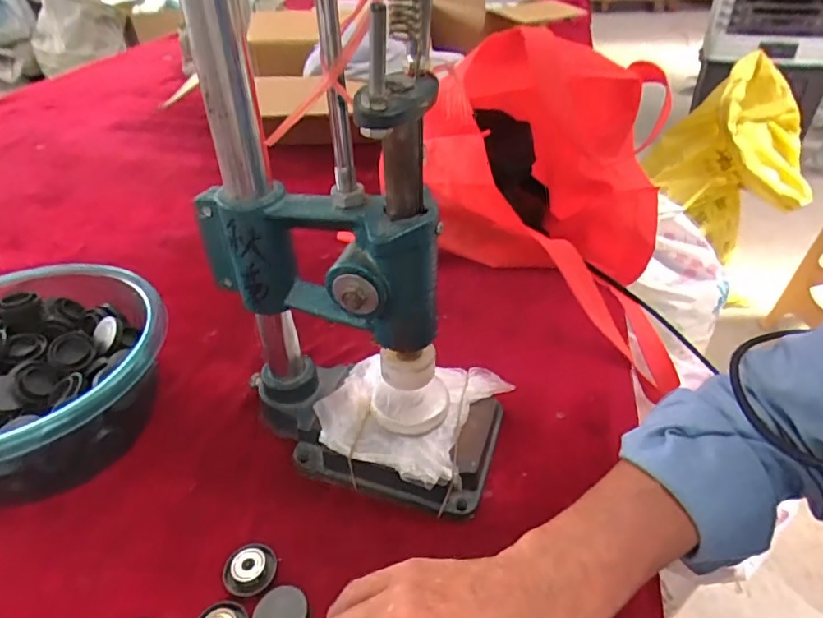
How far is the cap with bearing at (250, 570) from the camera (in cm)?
35.3
